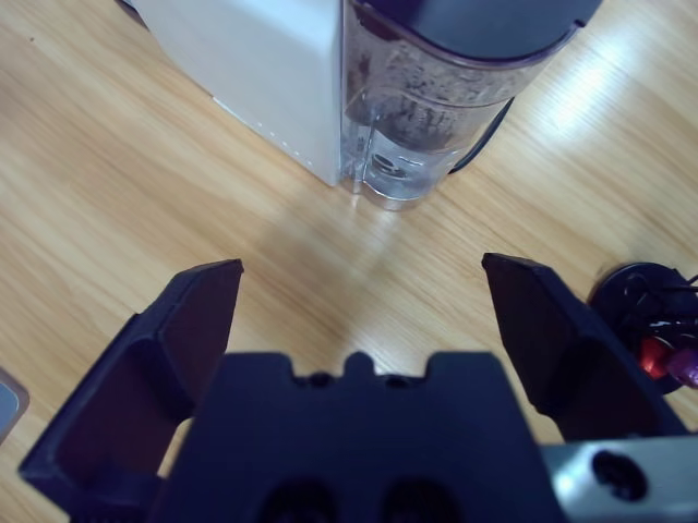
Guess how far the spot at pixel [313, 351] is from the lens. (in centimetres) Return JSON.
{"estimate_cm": 25.5}

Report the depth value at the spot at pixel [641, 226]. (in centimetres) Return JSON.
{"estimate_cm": 28.3}

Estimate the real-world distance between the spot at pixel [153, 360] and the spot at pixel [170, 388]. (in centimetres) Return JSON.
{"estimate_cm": 1.0}

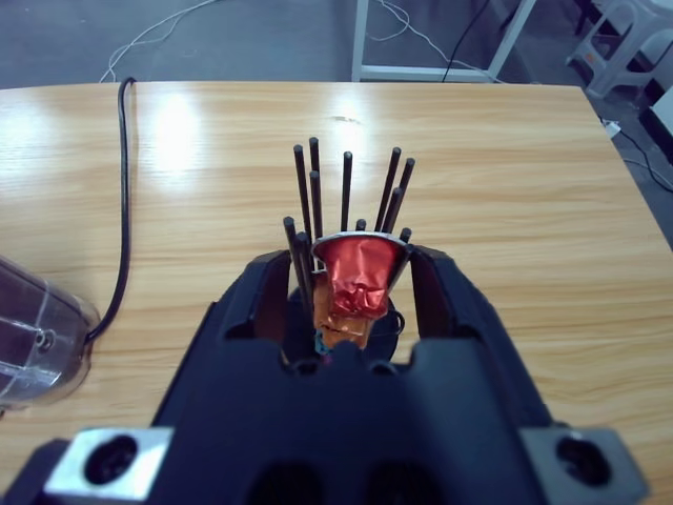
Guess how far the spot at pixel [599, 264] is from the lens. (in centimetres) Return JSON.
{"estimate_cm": 34.1}

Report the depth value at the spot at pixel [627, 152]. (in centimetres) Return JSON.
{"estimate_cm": 149.8}

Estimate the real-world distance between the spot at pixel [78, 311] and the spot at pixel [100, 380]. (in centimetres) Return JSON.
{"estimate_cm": 6.1}

